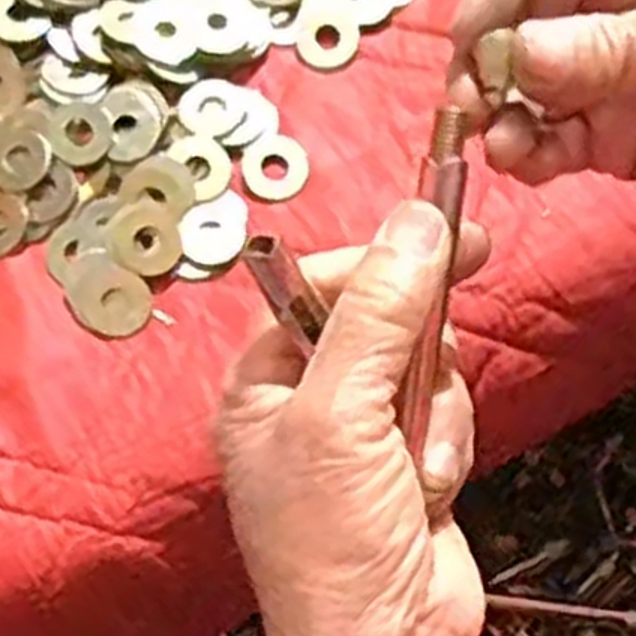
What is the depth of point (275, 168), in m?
0.403
